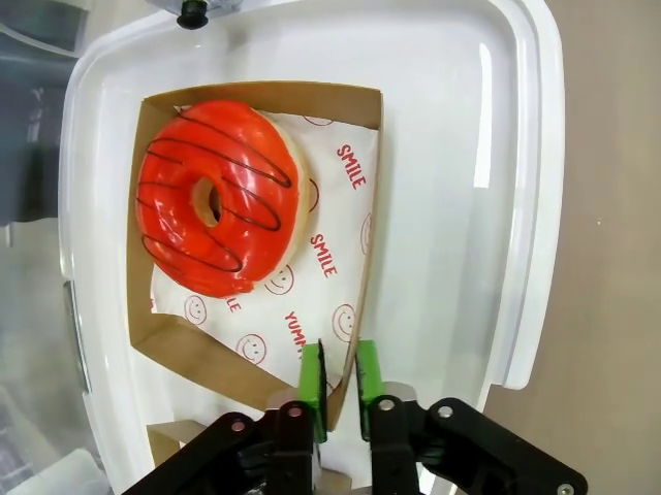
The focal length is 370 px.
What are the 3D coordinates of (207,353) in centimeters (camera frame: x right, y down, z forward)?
(-6.9, 5.7, 19.8)

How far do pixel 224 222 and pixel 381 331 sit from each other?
8.6cm

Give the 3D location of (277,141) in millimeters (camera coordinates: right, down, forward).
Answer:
(-21, -45, 147)

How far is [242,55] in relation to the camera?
17.5 cm

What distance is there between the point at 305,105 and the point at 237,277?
8.1cm

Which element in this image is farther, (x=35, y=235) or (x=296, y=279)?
(x=35, y=235)

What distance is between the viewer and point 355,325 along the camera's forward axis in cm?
15.8

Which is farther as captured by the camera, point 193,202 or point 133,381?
point 133,381

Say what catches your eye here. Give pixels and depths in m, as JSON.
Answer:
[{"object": "red donut", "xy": [248, 176], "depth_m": 0.144}]

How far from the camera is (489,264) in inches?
5.71

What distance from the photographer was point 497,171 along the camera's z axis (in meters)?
0.139

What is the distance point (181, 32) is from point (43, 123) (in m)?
0.130

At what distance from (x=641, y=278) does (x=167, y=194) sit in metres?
0.222

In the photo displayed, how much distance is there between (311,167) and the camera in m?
0.171

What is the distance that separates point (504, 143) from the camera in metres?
0.134

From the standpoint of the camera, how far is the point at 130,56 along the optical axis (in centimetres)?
19.7

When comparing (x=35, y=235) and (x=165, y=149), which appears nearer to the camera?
(x=165, y=149)

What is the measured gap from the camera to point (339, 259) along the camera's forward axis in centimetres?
17.3
